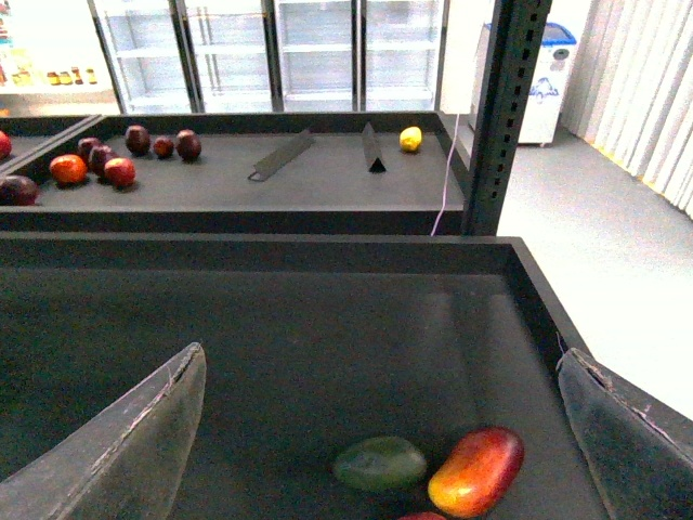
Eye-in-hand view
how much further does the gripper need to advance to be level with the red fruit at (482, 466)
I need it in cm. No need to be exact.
20
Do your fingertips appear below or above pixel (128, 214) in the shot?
below
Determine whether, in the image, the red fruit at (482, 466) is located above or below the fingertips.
below
